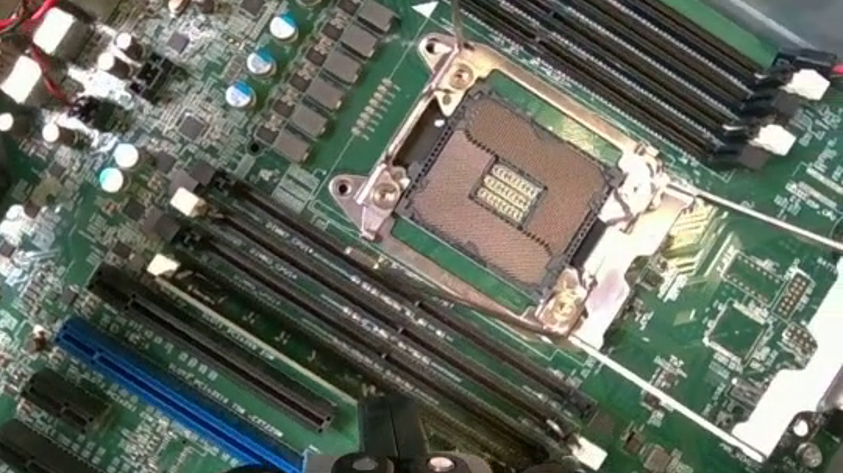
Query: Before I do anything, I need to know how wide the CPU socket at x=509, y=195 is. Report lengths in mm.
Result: Somewhere near 86 millimetres.
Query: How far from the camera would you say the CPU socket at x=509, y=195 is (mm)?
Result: About 207 millimetres.
